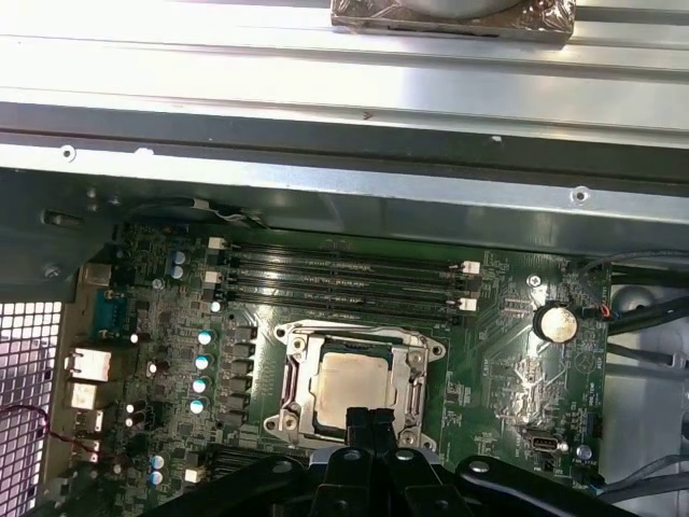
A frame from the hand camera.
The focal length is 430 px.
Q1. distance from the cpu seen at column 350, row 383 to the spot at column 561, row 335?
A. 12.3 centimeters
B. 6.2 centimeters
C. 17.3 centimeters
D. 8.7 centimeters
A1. A

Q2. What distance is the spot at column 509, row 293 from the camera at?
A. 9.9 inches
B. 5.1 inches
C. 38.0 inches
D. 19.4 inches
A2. A

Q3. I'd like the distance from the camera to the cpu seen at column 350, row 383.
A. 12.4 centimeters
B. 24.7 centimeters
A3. B

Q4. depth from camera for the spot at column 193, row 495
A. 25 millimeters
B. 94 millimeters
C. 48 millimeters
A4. B

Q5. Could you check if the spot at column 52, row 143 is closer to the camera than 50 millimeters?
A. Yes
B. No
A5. B

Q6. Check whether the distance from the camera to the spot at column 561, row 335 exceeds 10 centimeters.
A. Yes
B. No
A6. A

